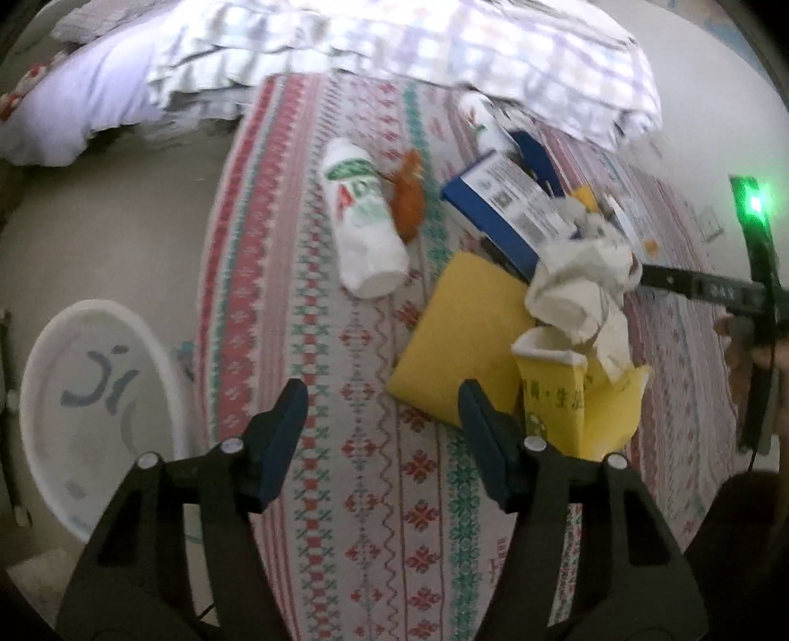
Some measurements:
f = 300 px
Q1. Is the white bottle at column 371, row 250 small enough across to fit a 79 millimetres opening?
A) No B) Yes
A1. B) Yes

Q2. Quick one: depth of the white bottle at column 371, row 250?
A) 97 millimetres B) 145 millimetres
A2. B) 145 millimetres

